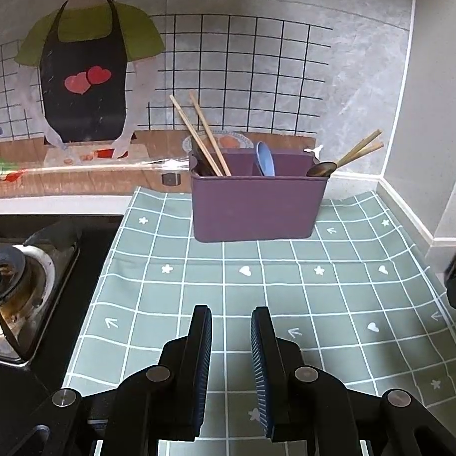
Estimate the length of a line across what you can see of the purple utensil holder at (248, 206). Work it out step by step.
Physical size ~ 18.2 cm
Edges: (192, 197), (324, 192)
Apparent size = sqrt((324 - 192)**2 + (197 - 192)**2) = 132 px
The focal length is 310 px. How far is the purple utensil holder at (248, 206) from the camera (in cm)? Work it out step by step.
Distance = focal length * physical size / apparent size = 310 * 18.2 / 132 = 42.7 cm
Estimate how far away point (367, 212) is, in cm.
50.7
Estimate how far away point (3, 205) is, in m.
0.50
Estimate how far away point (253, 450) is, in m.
0.21
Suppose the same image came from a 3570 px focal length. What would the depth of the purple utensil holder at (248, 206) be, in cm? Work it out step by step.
Distance = focal length * physical size / apparent size = 3570 * 18.2 / 132 = 492.2 cm
